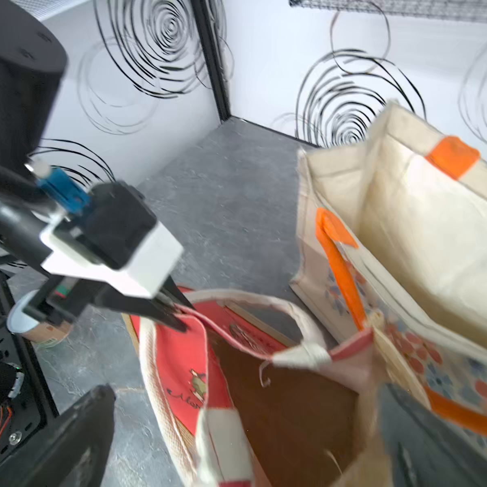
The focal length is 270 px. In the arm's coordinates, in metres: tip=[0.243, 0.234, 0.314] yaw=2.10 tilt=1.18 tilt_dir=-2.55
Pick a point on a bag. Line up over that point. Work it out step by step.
Bag: at (429, 240)
Going straight down, the gripper lands at: (288, 467)
Gap right in the picture ~ 0.177 m
Gap up in the picture ~ 0.177 m
Picture right, in the arm's axes = (cos(yaw), sin(yaw)) = (cos(2.10), sin(2.10)) = (-0.505, 0.863)
Picture up, in the arm's axes = (-sin(yaw), cos(yaw)) = (-0.863, -0.505)
Move = gap right * picture right + gap up * picture up = 0.177 * (-0.505, 0.863) + 0.177 * (-0.863, -0.505) = (-0.242, 0.063) m
Goal = tip + move = (0.243, 0.234) + (-0.242, 0.063) = (0.001, 0.297) m
Length of the move = sqrt((-0.242)**2 + 0.063**2) = 0.250 m
Lined up already (within 0.02 m)? 0.250 >= 0.02, so no
